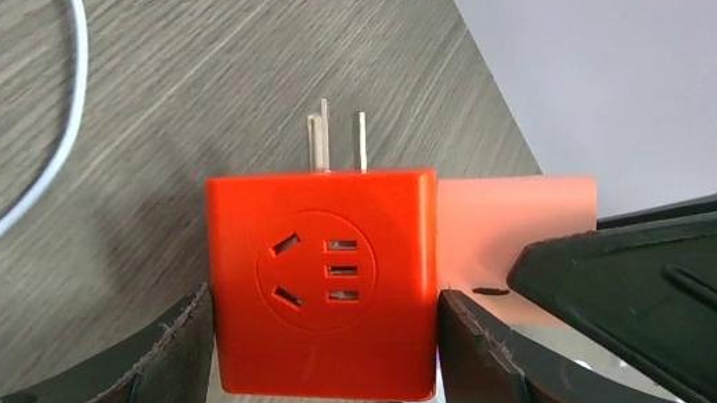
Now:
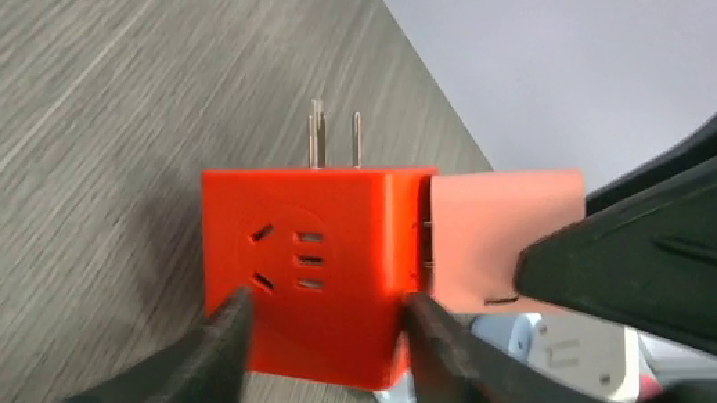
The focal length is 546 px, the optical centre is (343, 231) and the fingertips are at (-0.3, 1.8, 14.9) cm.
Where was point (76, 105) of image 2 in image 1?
[167, 113]
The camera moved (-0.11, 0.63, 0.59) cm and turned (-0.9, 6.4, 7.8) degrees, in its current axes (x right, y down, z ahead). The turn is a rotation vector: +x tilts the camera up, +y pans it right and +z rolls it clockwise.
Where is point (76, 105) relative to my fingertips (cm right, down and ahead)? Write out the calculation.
In image 1: (167, 113)
Lens distortion: small
Corrected for the turn = (167, 113) rotated by (0.9, -6.4, -7.8) degrees = (80, 129)
Parallax in y = 129 - 105 = 24 px
Pixels from centre = 129 - 231 = -102 px
Depth = (focal length * move down - pixels from centre * move ahead) / parallax = (546 * 0.63 - (-102) * 0.59) / 24 = (343.98 - (-60.18)) / 24 = 404.16 / 24 = 16.8 cm
Right of the camera = (x - centre x) * depth / focal length = (76 - 343) * 16.8 / 546 = -8.2 cm
Down from the camera = (y - centre y) * depth / focal length = (105 - 231) * 16.8 / 546 = -3.9 cm
Offset = (right, down, depth) - fingertips = (-8.2, -3.9, 16.8) - (-0.3, 1.8, 14.9) = (-7.9, -5.7, 1.9) cm
Between the fingers? no
